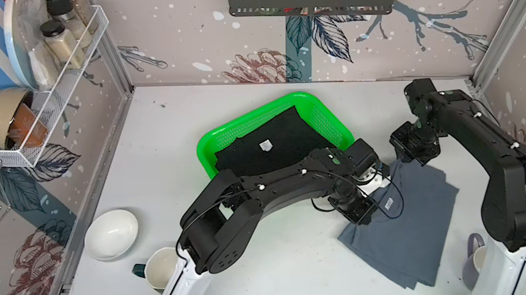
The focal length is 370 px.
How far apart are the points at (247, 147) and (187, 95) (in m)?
0.335
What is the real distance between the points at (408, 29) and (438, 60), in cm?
18.2
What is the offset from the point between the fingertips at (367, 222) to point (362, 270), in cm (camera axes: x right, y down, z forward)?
-1.5, 10.4, -2.1
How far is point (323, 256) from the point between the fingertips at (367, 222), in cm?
13.1
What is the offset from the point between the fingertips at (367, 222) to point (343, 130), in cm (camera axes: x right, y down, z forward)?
-3.7, -21.3, 12.7
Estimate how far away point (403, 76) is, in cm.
128.3
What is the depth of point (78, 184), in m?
1.010
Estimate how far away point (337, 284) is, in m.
0.831
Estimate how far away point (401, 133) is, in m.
0.877
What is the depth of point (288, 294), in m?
0.818
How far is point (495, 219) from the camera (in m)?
0.543
